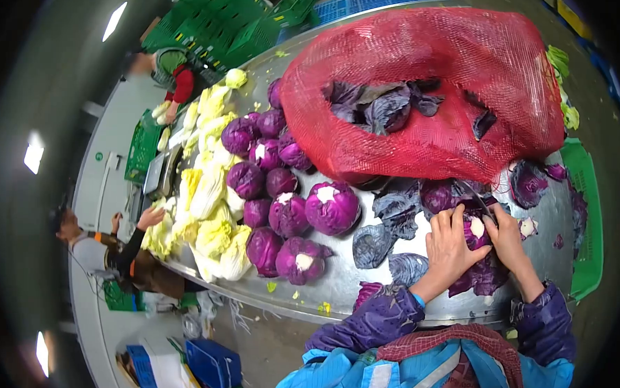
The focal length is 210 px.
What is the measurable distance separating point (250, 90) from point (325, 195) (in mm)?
756

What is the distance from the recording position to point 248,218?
0.582m

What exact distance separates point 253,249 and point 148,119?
1740 mm

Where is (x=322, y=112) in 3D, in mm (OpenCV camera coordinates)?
(26, -170, 425)

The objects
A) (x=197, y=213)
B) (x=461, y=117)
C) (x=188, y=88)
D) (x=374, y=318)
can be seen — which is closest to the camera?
(x=374, y=318)

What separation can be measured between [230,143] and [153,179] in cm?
87.9

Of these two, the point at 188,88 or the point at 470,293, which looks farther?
the point at 188,88

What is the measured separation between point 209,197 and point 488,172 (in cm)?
70.7

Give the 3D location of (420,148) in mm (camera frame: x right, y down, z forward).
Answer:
(201, -84, 348)

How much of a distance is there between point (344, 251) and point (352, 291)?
0.328 feet

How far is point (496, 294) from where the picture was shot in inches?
11.16

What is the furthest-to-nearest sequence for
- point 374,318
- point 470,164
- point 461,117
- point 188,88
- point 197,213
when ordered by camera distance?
point 188,88 > point 197,213 > point 461,117 > point 470,164 > point 374,318

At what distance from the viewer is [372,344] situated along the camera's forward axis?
0.258 metres

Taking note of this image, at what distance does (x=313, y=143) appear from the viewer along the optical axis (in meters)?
0.481

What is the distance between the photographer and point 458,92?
0.426m

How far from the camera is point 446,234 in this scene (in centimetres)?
30.2

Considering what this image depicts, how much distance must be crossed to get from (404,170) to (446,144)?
142mm

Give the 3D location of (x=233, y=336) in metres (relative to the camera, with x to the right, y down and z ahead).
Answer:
(-0.652, 1.203, 1.439)

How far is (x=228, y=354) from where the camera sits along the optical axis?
4.266 ft

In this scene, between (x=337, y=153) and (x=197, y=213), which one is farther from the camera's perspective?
(x=197, y=213)

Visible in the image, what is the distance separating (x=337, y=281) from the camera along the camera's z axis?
486 mm

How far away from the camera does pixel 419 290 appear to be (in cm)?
29.3
